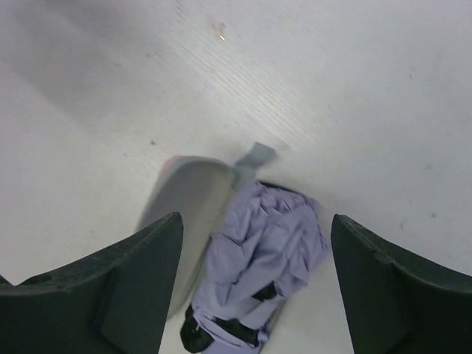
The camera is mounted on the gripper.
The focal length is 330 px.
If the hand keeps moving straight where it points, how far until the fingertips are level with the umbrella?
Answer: 4.1cm
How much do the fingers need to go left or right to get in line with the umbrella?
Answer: right: 0.5cm
